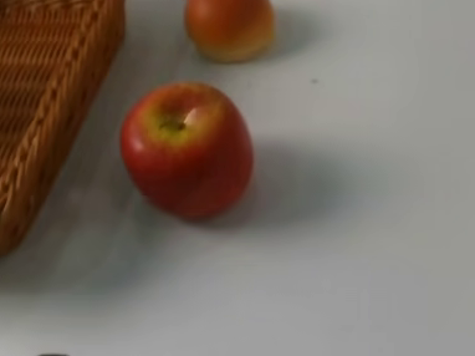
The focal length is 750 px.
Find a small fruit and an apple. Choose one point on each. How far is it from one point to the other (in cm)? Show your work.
Small fruit: at (229, 18), depth ≈ 54.8 cm
Apple: at (188, 148), depth ≈ 43.6 cm
Offset in the image plane ≈ 10.1 cm
Depth offset = 54.8 − 43.6 = 11.2 cm
Straight-line distance = √(offset in the image plane² + depth offset²) = √(10.1² + 11.2²) = 15.1 cm
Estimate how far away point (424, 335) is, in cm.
41.7
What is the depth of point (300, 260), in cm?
45.8
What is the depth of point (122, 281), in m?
0.465
